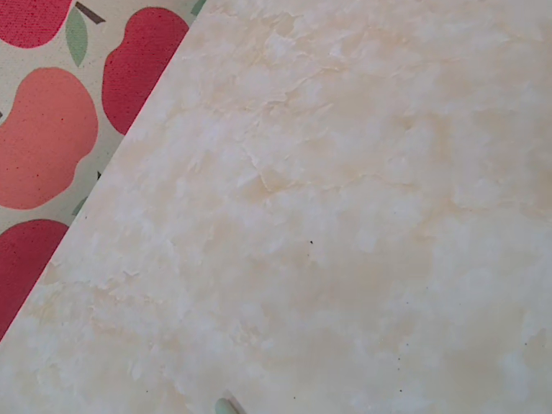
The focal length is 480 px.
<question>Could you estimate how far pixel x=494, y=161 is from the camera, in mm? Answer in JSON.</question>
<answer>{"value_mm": 370}</answer>
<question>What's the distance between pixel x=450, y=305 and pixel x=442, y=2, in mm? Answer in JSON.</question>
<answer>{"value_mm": 260}</answer>
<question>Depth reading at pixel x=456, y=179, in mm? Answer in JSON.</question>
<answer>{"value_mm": 379}</answer>
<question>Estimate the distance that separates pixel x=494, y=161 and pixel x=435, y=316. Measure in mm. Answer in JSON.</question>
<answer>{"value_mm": 113}</answer>
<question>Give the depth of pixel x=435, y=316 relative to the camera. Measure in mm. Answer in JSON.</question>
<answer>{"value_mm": 345}</answer>
